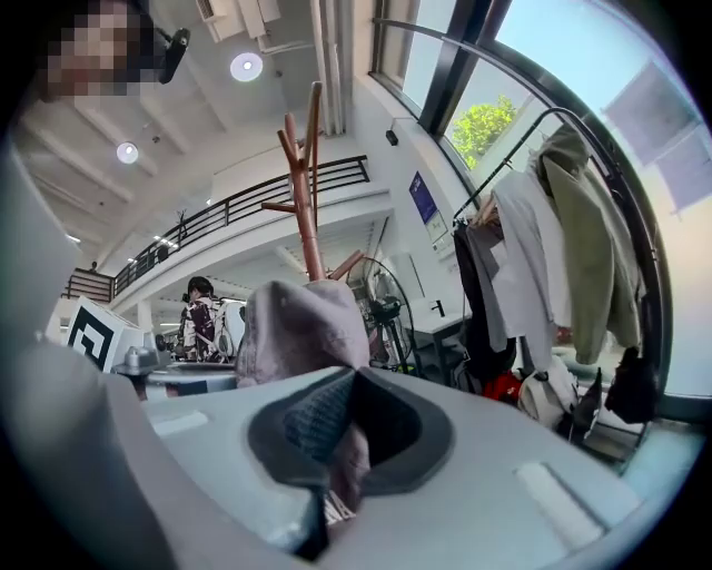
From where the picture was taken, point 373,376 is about 0.10 m away.
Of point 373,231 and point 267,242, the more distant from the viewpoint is point 373,231.
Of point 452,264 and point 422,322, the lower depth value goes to point 452,264.
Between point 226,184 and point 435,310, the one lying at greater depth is point 226,184.
